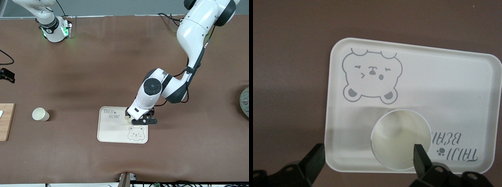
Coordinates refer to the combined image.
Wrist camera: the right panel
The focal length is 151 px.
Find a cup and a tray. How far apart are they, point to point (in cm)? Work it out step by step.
Cup: at (400, 140), depth ~ 26.0 cm
Tray: at (439, 86), depth ~ 27.3 cm
Offset across the image ~ 12.0 cm
Depth offset = 27.3 - 26.0 = 1.3 cm
Total distance = sqrt(offset across the image**2 + depth offset**2) = sqrt(12.0**2 + 1.3**2) = 12.1 cm
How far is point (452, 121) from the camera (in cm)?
27.8
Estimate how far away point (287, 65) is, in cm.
24.6
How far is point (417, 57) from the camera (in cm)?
26.6
